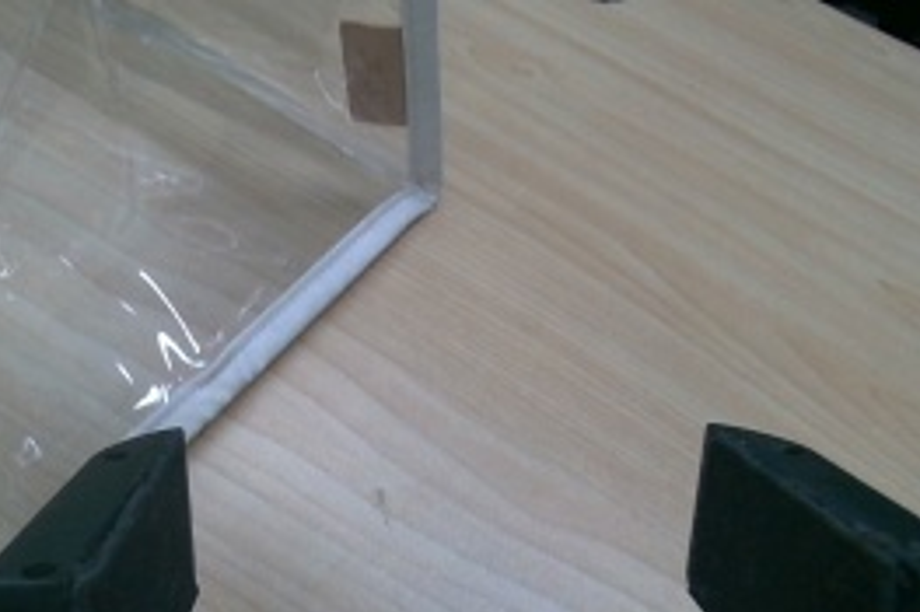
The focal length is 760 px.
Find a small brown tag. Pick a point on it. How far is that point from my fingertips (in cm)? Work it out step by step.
Where the fingertips would meet: pixel (436, 463), depth ~ 11.2 cm
Small brown tag: pixel (372, 71), depth ~ 21.8 cm
Forward = object depth - fingertip depth = 21.8 - 11.2 = 10.6 cm
Right of the fingertips ~ -1.0 cm
Down from the fingertips ~ -10.6 cm
Straight-line distance = sqrt(forward**2 + right**2 + down**2) = sqrt(10.6**2 + (-1.0)**2 + (-10.6)**2) = 15.0 cm
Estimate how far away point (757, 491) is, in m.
0.09
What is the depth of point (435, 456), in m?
0.20
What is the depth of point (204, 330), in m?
0.21
